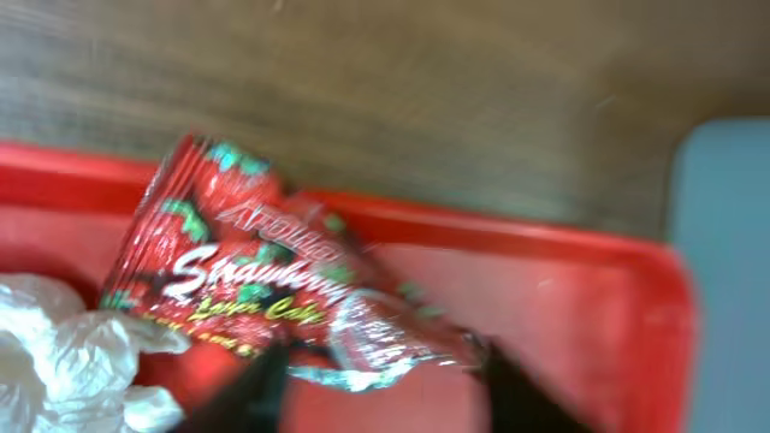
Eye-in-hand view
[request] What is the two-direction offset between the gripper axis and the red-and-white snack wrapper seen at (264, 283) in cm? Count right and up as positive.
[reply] -3.3, 0.8
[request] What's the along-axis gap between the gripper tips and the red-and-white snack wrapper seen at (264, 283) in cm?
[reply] 1.8
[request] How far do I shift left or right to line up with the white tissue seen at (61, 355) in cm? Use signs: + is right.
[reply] -7.1
